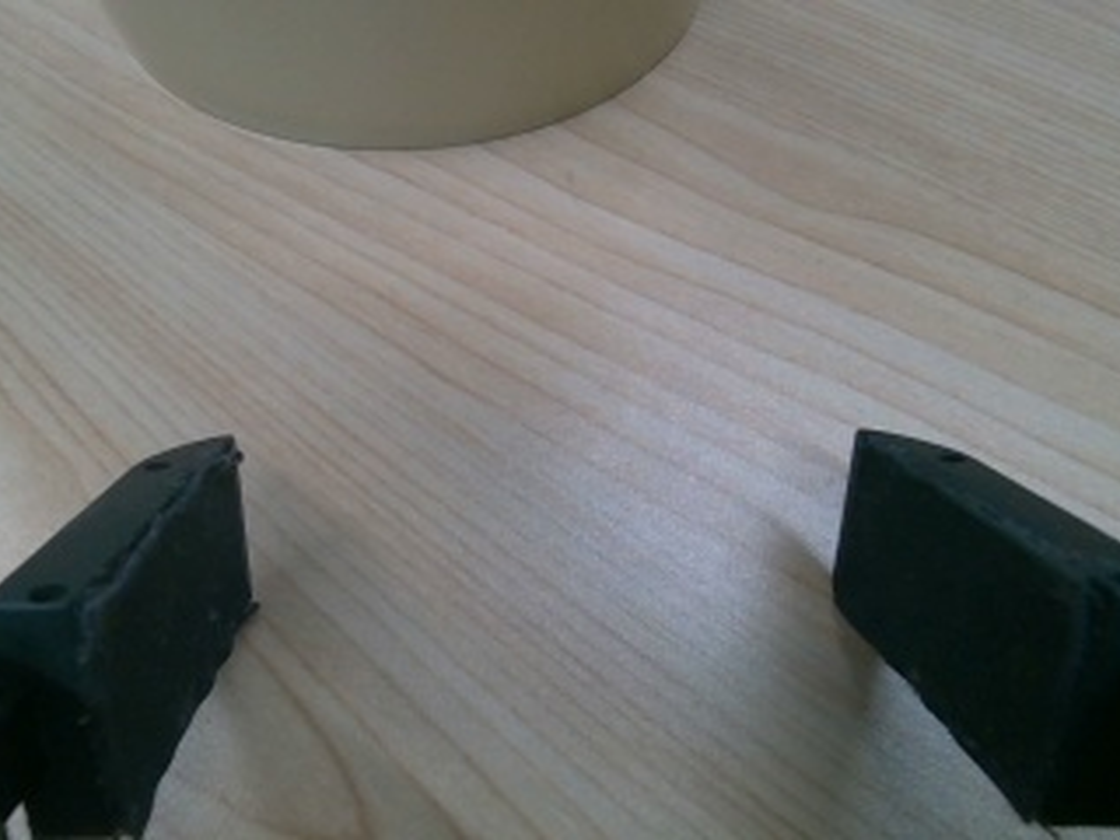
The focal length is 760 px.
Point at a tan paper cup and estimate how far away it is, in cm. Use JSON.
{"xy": [369, 75], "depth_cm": 12.8}
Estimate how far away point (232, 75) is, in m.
0.135
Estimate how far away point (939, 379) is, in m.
0.117
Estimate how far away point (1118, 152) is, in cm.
14.1
